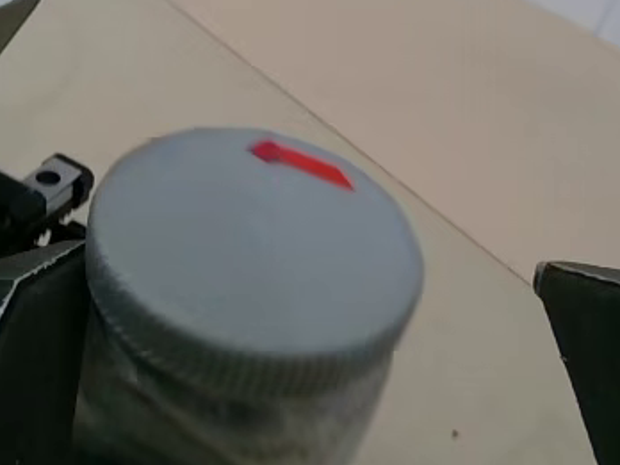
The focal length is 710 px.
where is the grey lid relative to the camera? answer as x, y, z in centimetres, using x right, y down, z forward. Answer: (-0.2, 0.8, 9.2)
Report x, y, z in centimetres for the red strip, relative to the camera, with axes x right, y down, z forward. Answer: (-0.1, -0.9, 11.1)
